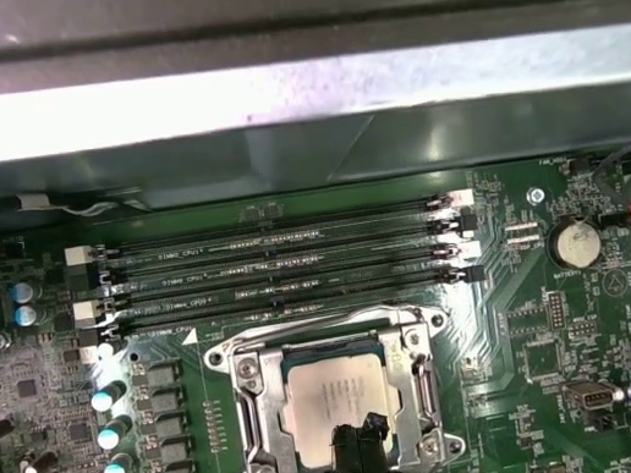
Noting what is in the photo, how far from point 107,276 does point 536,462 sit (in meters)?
0.200

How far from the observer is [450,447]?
20.7cm

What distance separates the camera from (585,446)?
0.212 m

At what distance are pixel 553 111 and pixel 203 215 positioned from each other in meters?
0.134

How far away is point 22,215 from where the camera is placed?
170 millimetres

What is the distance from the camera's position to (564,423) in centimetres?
21.2

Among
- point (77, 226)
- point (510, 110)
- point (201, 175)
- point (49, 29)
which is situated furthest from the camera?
point (77, 226)

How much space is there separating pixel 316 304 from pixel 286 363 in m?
0.027

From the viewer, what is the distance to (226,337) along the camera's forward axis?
20.1cm

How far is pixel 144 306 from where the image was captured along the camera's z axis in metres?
0.197

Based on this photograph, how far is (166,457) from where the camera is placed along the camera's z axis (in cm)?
19.1

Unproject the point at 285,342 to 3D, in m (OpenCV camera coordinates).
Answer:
(-0.012, 0.044, 0.200)

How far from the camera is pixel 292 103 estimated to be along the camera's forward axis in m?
0.054

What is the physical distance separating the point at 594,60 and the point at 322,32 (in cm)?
3.2

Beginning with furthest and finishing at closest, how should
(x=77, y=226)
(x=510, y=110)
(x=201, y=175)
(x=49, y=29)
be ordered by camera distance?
(x=77, y=226)
(x=201, y=175)
(x=510, y=110)
(x=49, y=29)

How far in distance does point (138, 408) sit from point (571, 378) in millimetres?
189

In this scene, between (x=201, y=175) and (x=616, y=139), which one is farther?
(x=616, y=139)

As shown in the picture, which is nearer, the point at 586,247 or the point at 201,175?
the point at 201,175

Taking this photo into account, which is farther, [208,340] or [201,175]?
[208,340]

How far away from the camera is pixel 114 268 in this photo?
7.63 inches

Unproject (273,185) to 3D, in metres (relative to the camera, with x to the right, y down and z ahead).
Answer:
(-0.017, -0.020, 0.194)

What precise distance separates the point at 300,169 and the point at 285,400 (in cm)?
9.5

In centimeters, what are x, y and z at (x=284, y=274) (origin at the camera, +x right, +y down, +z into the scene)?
(-1.3, 1.6, 20.1)
